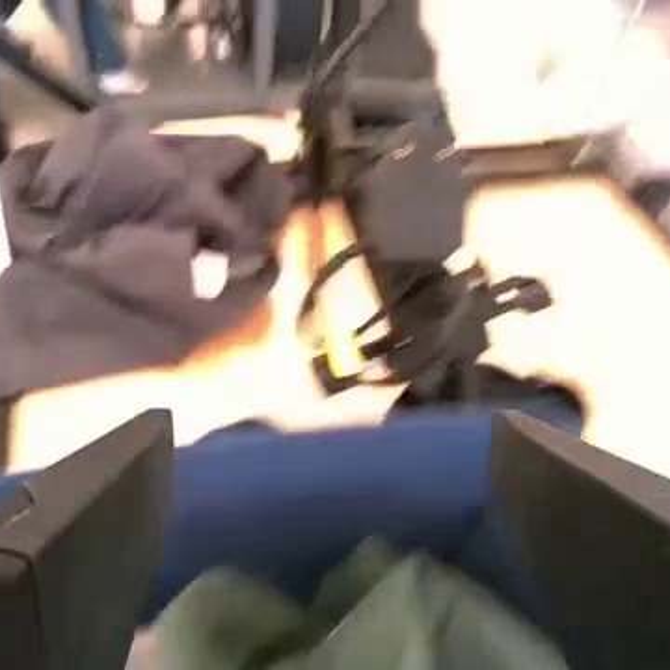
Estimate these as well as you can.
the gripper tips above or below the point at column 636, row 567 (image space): above
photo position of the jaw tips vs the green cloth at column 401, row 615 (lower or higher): higher
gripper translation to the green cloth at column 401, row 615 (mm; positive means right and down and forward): +34, +123, +81
